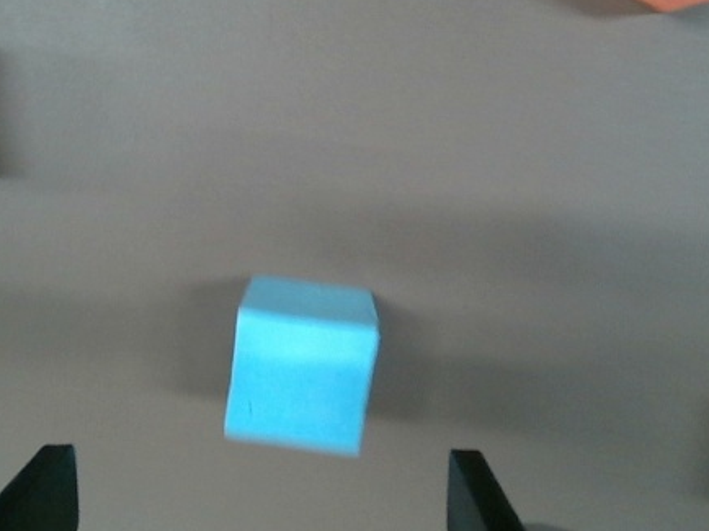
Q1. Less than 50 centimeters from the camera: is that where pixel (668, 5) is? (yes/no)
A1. yes

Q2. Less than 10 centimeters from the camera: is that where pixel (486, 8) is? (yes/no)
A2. no

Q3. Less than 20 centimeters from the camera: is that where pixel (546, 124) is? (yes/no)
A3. no

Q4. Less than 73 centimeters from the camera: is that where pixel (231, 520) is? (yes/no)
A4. yes

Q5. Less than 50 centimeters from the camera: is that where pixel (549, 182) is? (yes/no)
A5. yes

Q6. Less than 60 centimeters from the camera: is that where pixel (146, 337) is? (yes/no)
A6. yes

